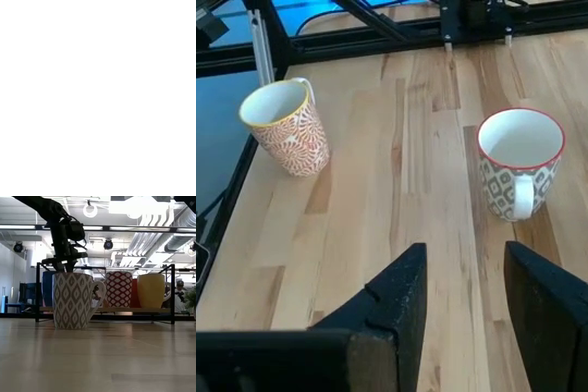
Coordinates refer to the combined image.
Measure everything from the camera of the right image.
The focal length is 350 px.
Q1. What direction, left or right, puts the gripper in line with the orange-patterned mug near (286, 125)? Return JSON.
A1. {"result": "left"}

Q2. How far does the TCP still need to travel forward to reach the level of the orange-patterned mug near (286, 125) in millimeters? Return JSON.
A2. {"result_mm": 317}

